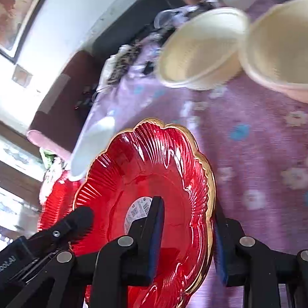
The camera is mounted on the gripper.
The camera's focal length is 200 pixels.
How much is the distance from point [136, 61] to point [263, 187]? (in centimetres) About 55.3 centimetres.
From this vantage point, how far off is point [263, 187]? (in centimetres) About 14.7 centimetres.
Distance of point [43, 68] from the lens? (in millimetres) About 1999 millimetres.
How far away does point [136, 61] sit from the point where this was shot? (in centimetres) About 57.9 centimetres.
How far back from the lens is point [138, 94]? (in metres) About 0.425 metres.
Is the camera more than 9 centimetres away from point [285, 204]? Yes.
